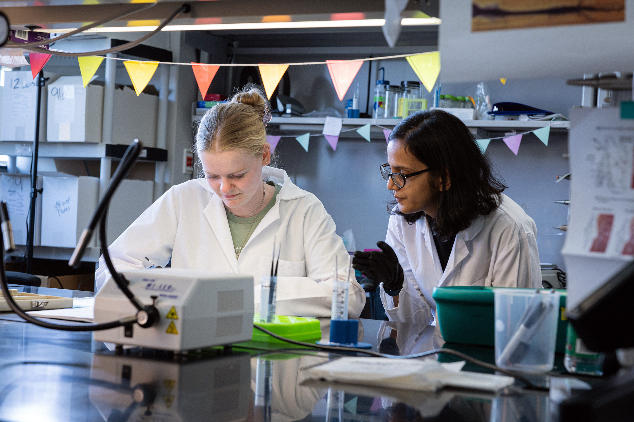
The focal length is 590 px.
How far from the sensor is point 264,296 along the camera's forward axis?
1.17 m

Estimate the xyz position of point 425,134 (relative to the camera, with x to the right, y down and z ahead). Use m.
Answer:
(0.33, -0.23, 1.76)

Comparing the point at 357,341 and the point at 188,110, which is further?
the point at 188,110

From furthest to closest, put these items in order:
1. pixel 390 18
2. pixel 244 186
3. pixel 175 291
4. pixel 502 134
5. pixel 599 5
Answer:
1. pixel 502 134
2. pixel 244 186
3. pixel 175 291
4. pixel 390 18
5. pixel 599 5

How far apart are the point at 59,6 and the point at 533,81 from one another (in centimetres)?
287

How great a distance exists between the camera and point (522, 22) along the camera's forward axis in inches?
25.0

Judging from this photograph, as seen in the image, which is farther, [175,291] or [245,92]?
[245,92]

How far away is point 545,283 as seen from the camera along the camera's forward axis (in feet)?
9.78

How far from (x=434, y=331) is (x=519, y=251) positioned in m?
0.50

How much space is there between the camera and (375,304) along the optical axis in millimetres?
3162

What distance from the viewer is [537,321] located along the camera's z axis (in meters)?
0.88

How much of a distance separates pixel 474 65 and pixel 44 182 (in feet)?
10.1

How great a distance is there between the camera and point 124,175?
2.99 feet

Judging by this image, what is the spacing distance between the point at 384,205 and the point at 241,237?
2.02m

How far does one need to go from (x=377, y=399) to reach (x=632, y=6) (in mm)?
532

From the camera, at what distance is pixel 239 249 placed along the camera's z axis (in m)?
1.86

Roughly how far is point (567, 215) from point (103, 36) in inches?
111

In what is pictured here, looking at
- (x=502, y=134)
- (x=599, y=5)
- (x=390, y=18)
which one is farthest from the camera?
(x=502, y=134)

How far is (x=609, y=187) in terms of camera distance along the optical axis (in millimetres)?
582

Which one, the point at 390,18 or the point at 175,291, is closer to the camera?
the point at 390,18

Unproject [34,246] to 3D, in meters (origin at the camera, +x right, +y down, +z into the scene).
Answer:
(-1.63, 0.21, 3.37)

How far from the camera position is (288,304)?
147cm

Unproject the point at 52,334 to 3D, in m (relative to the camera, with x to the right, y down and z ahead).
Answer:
(-0.51, 0.24, 1.12)
